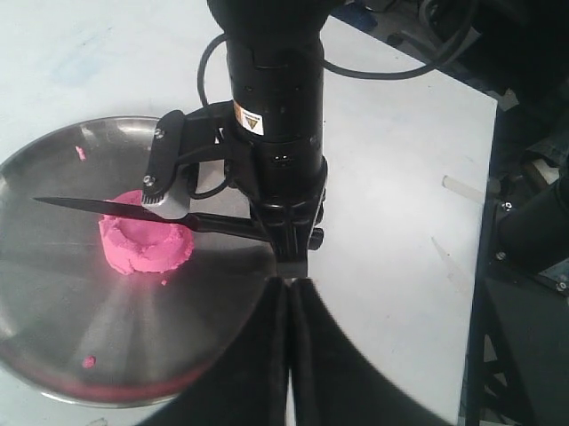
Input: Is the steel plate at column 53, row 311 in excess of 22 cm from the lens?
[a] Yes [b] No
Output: [a] Yes
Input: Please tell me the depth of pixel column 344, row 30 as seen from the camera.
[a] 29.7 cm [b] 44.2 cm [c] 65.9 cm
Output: [c] 65.9 cm
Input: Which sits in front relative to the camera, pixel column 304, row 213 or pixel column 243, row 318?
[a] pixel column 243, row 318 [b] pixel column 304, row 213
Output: [b] pixel column 304, row 213
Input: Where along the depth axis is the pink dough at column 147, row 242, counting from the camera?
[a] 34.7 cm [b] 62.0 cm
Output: [a] 34.7 cm
